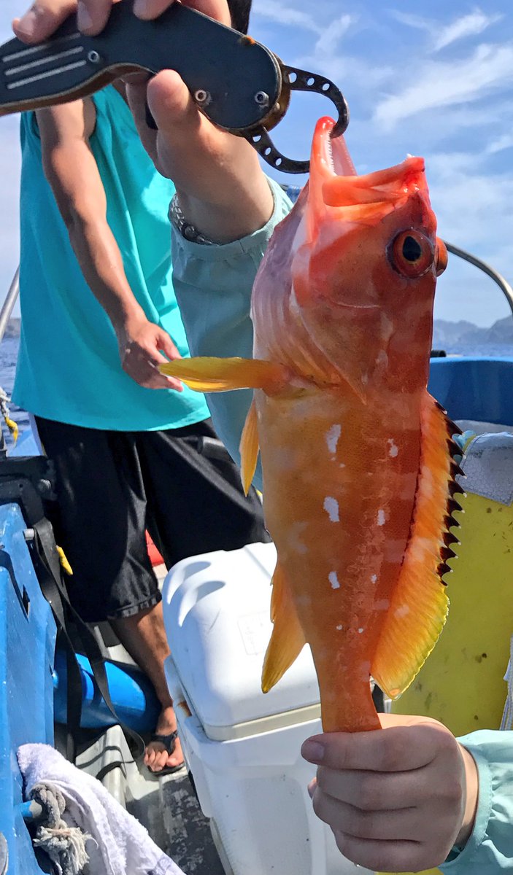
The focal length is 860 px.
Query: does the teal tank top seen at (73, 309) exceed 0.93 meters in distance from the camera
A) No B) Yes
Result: B
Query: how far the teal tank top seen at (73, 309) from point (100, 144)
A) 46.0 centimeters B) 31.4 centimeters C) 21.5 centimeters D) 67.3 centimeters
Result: B
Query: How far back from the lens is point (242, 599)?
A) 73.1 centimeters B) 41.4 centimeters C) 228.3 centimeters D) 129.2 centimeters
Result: D
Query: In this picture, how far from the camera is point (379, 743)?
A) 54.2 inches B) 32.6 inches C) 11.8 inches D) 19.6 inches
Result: B
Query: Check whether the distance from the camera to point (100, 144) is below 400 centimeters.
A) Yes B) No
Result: A
